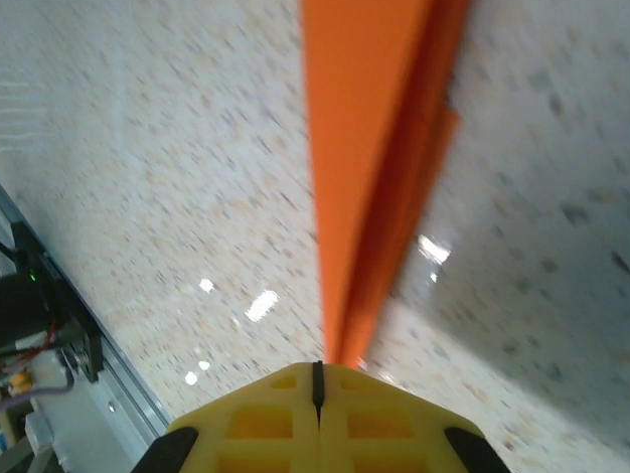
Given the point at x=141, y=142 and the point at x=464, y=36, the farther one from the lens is the point at x=141, y=142.
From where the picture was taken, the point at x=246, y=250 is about six inches away.
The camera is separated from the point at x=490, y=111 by three inches.
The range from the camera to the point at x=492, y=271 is four inches.
